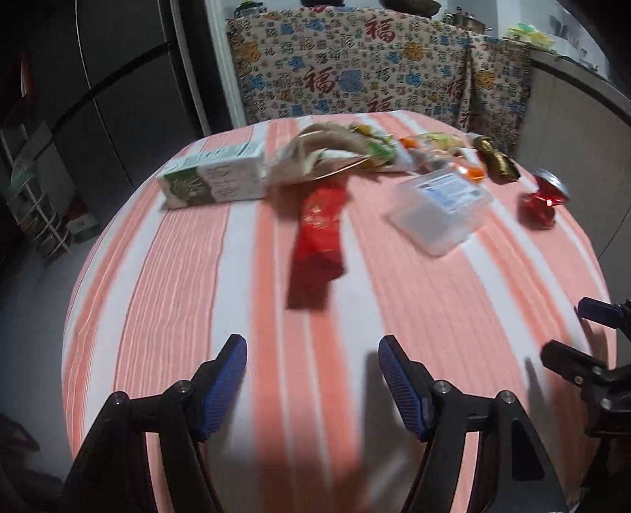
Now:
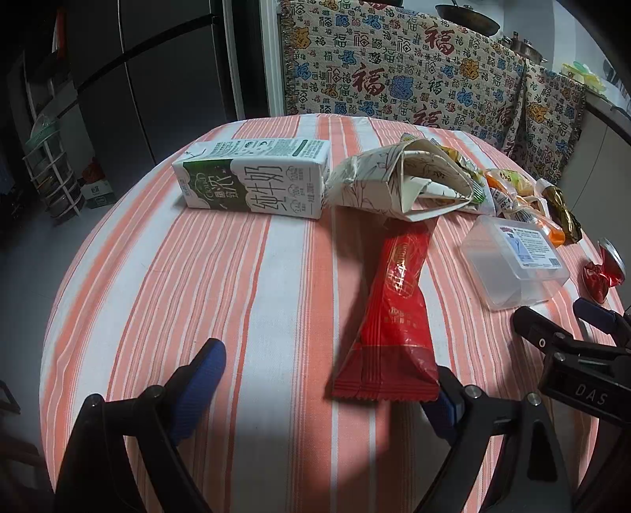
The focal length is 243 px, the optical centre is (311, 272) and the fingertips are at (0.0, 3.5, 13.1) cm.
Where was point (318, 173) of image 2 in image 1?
[255, 163]
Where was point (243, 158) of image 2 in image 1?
[205, 164]
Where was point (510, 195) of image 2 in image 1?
[428, 150]
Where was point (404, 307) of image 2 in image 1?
[321, 237]
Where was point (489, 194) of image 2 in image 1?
[404, 152]
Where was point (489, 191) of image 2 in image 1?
[404, 150]
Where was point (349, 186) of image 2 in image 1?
[276, 168]
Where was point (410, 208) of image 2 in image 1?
[311, 170]
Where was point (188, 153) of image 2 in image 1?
[166, 168]
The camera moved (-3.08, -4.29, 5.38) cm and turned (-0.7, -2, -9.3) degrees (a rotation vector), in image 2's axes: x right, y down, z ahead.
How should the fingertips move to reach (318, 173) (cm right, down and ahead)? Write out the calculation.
In image 1: (255, 163)
Lens distortion: too large to triangulate
Estimated depth ≈ 14.6 cm
Right of the camera ≈ 0.4 cm
Down from the camera ≈ -6.4 cm
Offset = (right, down, depth) - fingertips = (0.4, -6.4, 14.6) - (0.0, 3.5, 13.1) = (0.4, -9.9, 1.5) cm
Is that point where the fingertips would close? no
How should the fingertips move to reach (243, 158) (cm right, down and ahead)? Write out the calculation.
In image 1: (205, 164)
Lens distortion: too large to triangulate
Estimated depth ≈ 14.8 cm
Right of the camera ≈ -4.6 cm
Down from the camera ≈ -7.8 cm
Offset = (right, down, depth) - fingertips = (-4.6, -7.8, 14.8) - (0.0, 3.5, 13.1) = (-4.6, -11.3, 1.7) cm
Is that point where the fingertips would close? no
